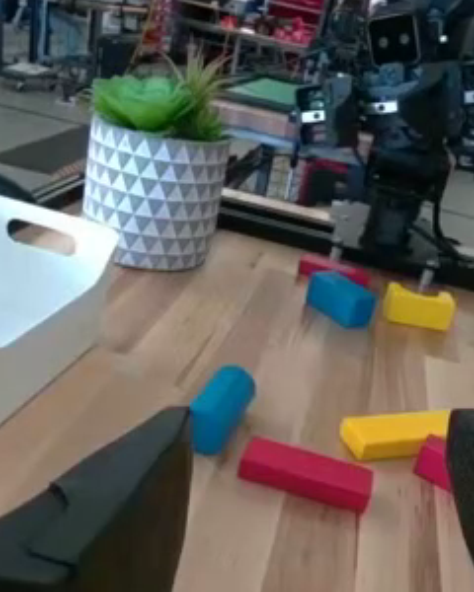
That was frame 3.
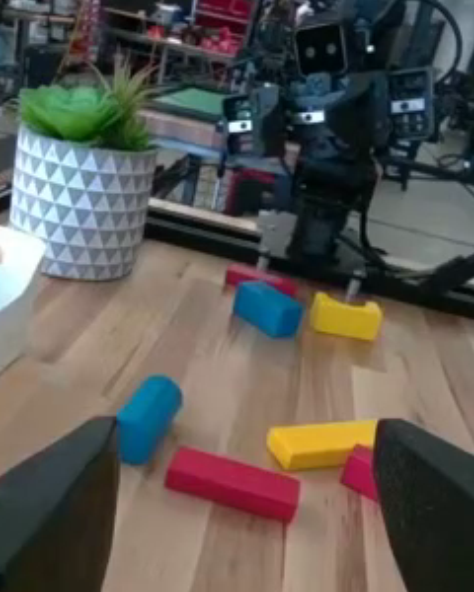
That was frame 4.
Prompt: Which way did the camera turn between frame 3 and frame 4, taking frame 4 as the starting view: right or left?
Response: left

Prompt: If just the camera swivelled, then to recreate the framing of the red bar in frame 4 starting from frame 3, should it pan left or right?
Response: right

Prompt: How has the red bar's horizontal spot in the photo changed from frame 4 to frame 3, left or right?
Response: right

